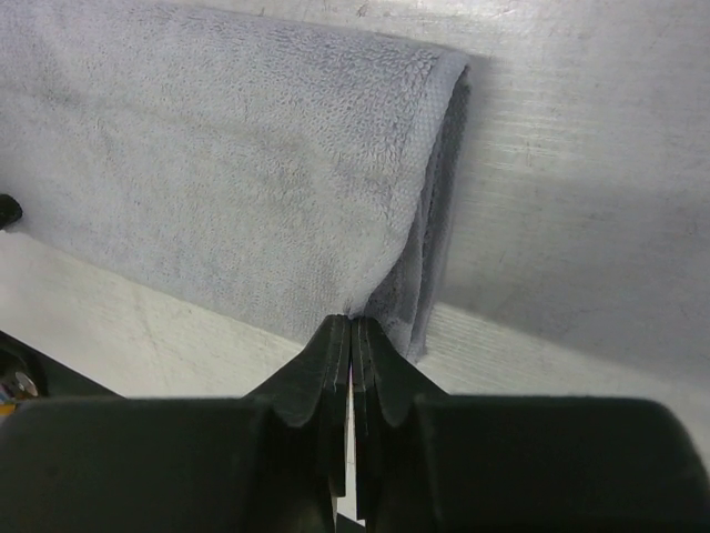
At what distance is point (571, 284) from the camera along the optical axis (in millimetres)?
135

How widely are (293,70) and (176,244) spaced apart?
0.109 m

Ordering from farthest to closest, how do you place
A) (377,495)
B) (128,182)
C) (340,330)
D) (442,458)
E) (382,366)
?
1. (128,182)
2. (340,330)
3. (382,366)
4. (377,495)
5. (442,458)

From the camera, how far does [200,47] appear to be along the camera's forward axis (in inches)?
5.96

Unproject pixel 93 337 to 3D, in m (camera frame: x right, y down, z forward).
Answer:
(-0.189, 0.052, 0.315)

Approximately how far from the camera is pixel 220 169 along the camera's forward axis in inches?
6.82

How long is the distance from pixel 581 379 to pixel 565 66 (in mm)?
101

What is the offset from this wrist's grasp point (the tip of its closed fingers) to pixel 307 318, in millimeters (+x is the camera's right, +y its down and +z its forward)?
(-16, 4, 38)

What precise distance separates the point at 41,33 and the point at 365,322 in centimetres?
18.4

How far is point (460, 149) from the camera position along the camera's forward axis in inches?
5.19

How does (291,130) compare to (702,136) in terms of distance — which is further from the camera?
(291,130)

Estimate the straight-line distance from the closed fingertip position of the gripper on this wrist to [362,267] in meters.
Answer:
0.021

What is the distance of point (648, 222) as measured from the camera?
11.7 cm

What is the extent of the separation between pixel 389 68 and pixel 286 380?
0.091 m

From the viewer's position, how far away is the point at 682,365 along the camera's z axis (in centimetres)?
13.0

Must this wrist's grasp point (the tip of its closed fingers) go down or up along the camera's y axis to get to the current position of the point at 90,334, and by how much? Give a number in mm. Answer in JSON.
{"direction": "down", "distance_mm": 32}

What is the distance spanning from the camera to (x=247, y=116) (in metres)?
0.153

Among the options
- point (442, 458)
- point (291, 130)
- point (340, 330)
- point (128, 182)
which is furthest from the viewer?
point (128, 182)

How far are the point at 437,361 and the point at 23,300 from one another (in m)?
0.342

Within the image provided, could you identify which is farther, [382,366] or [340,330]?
[340,330]

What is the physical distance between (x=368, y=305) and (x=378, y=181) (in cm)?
4.2

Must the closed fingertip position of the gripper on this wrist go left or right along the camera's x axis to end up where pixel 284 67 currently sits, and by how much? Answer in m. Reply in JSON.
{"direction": "left", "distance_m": 0.019}

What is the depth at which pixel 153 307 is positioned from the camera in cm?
25.7

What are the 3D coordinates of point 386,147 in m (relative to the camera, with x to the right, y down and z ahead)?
(0.010, -0.035, 0.131)

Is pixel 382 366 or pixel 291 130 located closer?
pixel 382 366

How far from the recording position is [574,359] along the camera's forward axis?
0.481ft

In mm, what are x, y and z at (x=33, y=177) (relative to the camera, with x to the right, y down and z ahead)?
(-176, -48, 238)
